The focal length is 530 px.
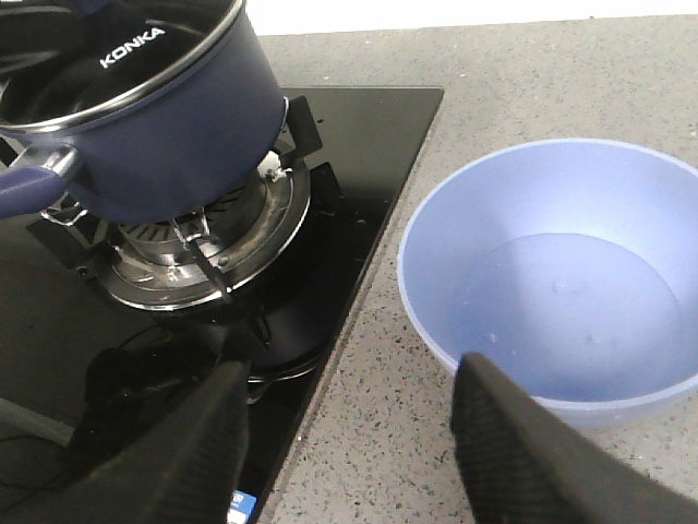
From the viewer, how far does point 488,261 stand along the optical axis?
312 mm

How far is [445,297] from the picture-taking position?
0.953 feet

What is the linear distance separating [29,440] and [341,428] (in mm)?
199

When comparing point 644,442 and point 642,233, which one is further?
point 642,233

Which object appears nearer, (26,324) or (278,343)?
(278,343)

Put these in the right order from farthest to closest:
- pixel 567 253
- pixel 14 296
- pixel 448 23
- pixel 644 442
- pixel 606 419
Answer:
1. pixel 448 23
2. pixel 14 296
3. pixel 567 253
4. pixel 644 442
5. pixel 606 419

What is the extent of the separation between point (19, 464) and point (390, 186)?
0.298 m

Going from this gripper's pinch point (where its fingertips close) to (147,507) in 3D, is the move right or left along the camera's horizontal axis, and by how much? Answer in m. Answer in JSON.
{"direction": "left", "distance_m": 0.025}

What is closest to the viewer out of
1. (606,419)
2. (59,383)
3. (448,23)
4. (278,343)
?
(606,419)

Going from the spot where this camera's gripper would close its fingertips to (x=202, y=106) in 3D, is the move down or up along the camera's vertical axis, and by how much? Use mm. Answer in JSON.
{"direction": "up", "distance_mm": 110}

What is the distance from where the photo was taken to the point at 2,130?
277mm

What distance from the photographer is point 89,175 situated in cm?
29.3

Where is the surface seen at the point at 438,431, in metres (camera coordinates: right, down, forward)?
(0.044, 0.093, 0.276)

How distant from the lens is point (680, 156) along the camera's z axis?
0.348 metres

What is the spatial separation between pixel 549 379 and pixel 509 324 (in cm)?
3.5

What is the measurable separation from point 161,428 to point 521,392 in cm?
6.1

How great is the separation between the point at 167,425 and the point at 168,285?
30.5cm

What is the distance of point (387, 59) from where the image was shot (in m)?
0.518

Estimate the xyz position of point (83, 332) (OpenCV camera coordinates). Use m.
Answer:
(-0.192, 0.058, 0.383)

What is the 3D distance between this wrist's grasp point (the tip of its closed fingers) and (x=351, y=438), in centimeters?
18.2

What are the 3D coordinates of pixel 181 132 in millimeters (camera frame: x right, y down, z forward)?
(-93, -64, 290)

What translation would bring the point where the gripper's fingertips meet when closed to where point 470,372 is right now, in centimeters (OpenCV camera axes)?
(2.2, -0.8, -1.4)

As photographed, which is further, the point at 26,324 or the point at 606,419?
the point at 26,324

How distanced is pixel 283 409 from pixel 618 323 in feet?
0.608

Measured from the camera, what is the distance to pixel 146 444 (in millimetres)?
80

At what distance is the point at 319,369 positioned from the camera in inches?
12.43

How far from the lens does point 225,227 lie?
0.372 metres
